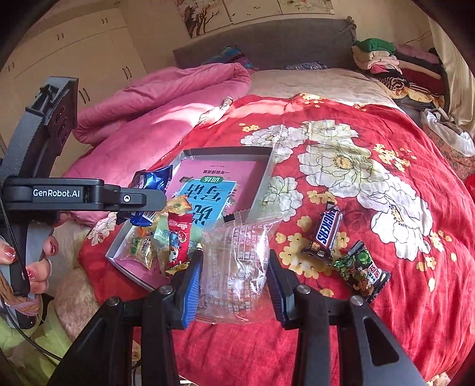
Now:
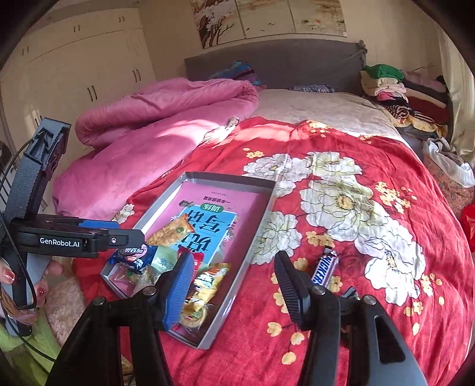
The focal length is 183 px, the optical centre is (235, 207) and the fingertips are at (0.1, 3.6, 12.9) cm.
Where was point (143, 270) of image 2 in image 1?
[146, 246]
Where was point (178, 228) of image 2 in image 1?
[176, 204]
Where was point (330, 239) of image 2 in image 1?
[332, 196]
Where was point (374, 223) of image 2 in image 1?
[375, 179]
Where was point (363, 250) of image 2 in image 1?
[367, 204]
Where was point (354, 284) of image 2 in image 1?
[362, 238]
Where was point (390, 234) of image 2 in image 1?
[393, 189]
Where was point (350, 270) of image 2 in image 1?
[355, 224]
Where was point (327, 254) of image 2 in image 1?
[330, 210]
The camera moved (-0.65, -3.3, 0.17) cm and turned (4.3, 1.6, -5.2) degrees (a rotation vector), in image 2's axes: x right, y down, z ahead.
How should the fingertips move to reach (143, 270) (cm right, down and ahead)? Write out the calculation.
Match in image 1: (146, 246)
Lens distortion: too large to triangulate
Estimated depth ≈ 22.6 cm
Right of the camera ≈ -13.1 cm
Down from the camera ≈ 9.0 cm
From the fingertips = (right, down, depth) − fingertips = (-13.1, 9.0, 22.6) − (0.1, 3.6, 12.9) = (-13.2, 5.4, 9.7) cm
Between the fingers? no
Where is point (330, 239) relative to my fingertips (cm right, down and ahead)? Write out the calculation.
Match in image 1: (332, 196)
Lens distortion: too large to triangulate
Estimated depth ≈ 24.4 cm
Right of the camera ≈ 14.3 cm
Down from the camera ≈ 4.8 cm
From the fingertips = (right, down, depth) − fingertips = (14.3, 4.8, 24.4) − (0.1, 3.6, 12.9) = (14.2, 1.2, 11.5) cm
Between the fingers? no
